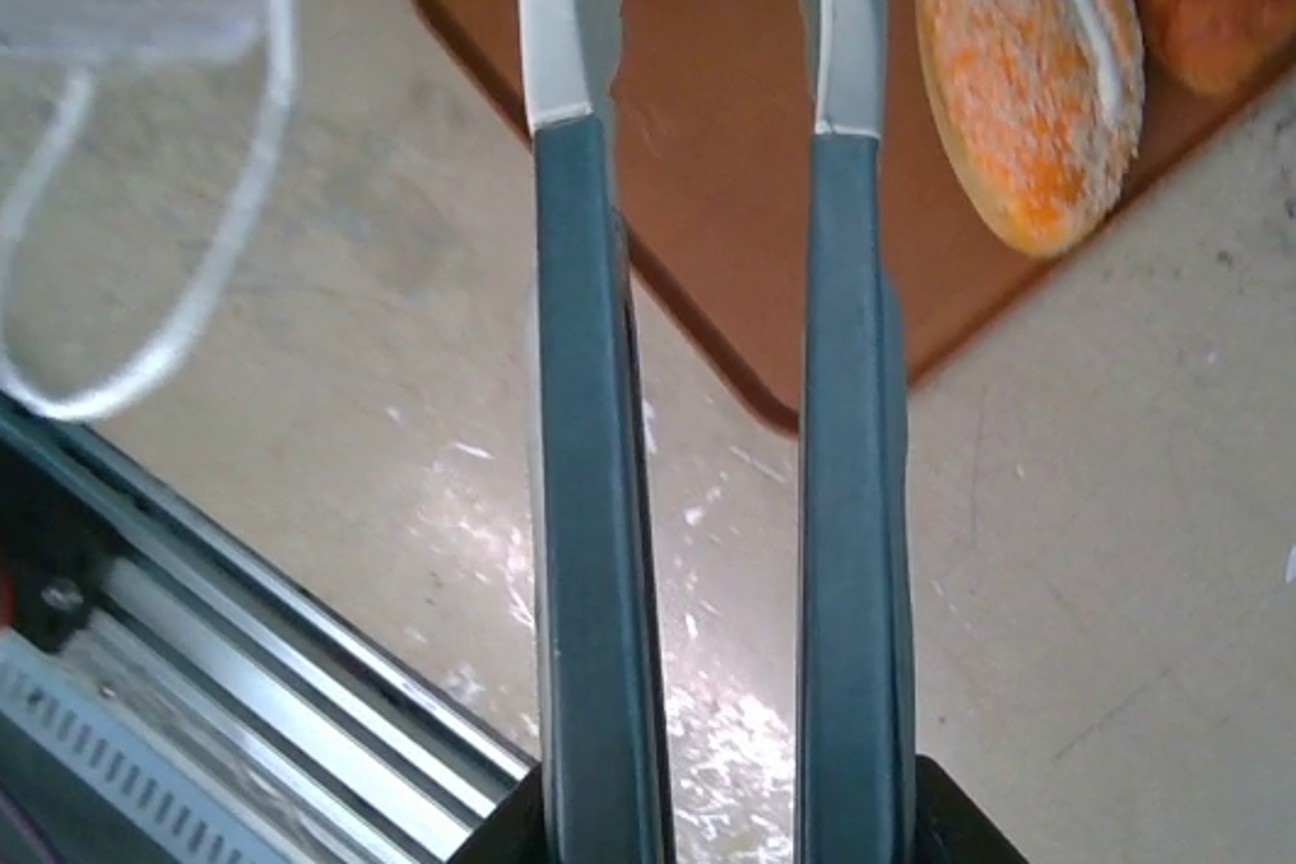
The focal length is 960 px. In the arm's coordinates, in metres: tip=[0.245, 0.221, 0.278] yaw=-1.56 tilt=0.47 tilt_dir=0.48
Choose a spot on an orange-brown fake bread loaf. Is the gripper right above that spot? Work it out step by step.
Orange-brown fake bread loaf: at (1026, 20)
Going straight down, the gripper lands at: (735, 806)
Gap right in the picture ≈ 0.040 m
Gap up in the picture ≈ 0.157 m
Picture right, in the arm's axes = (cos(yaw), sin(yaw)) = (cos(-1.56), sin(-1.56)) = (0.011, -1.000)
Picture up, in the arm's axes = (-sin(yaw), cos(yaw)) = (1.000, 0.011)
Move = gap right × picture right + gap up × picture up = 0.040 × (0.011, -1.000) + 0.157 × (1.000, 0.011) = (0.157, -0.038) m
Target = tip + move = (0.245, 0.221) + (0.157, -0.038) = (0.402, 0.183) m
Length of the move = √(0.157² + (-0.038)²) = 0.162 m
Lined up (within 0.02 m)? 0.162 ≥ 0.02, so no
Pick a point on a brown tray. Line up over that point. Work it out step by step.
Brown tray: at (711, 81)
Going straight down, the gripper lands at: (735, 806)
Gap right in the picture ≈ -0.069 m
Gap up in the picture ≈ 0.165 m
Picture right, in the arm's axes = (cos(yaw), sin(yaw)) = (cos(-1.56), sin(-1.56)) = (0.011, -1.000)
Picture up, in the arm's axes = (-sin(yaw), cos(yaw)) = (1.000, 0.011)
Move = gap right × picture right + gap up × picture up = -0.069 × (0.011, -1.000) + 0.165 × (1.000, 0.011) = (0.164, 0.071) m
Target = tip + move = (0.245, 0.221) + (0.164, 0.071) = (0.409, 0.292) m
Length of the move = √(0.164² + 0.071²) = 0.179 m
Lined up already (within 0.02 m)? 0.179 ≥ 0.02, so no
